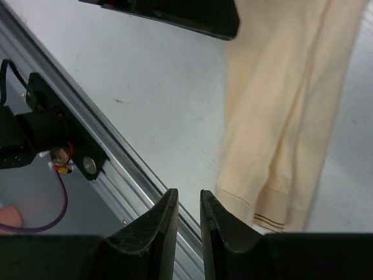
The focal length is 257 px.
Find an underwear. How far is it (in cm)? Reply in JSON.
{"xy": [282, 111], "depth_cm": 22.4}
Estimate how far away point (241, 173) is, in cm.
26.0
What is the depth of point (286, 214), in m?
0.25
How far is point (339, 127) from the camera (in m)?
0.21
